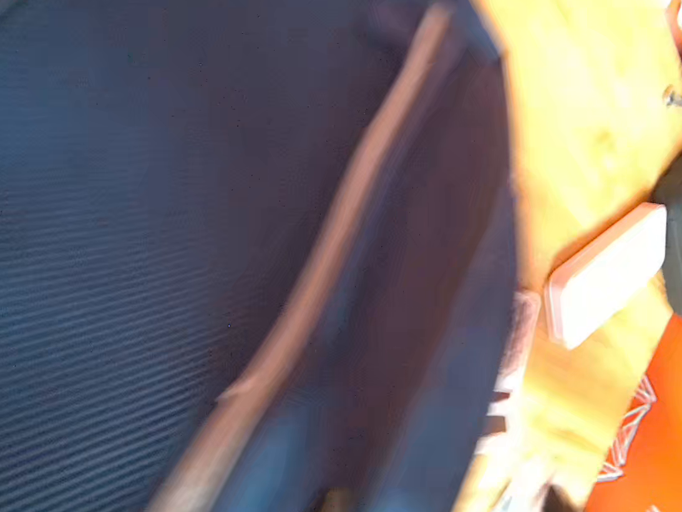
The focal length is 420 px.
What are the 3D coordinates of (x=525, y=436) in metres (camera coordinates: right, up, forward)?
(0.227, -0.207, 0.473)

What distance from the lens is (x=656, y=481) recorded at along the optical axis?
1.933 feet

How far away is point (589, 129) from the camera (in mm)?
396

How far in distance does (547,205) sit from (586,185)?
66 mm

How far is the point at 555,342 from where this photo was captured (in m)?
0.457

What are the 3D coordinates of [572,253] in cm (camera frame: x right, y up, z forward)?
(26.2, 0.4, 43.1)

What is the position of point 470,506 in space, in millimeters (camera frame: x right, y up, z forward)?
(148, -267, 450)

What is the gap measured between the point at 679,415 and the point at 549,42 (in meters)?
0.626

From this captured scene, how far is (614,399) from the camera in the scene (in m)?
0.562

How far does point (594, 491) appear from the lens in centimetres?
65.6

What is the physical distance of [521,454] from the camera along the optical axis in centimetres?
47.8

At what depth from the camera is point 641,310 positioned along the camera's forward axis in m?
0.538

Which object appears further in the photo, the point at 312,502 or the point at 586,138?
the point at 586,138

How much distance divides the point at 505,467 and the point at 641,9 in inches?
19.80

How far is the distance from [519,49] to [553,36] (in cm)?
4.6

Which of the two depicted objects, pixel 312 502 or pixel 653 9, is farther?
pixel 653 9

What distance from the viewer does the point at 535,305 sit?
0.422 meters

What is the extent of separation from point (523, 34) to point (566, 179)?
5.66 inches

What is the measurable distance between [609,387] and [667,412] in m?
0.187

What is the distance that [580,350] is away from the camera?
0.486 meters
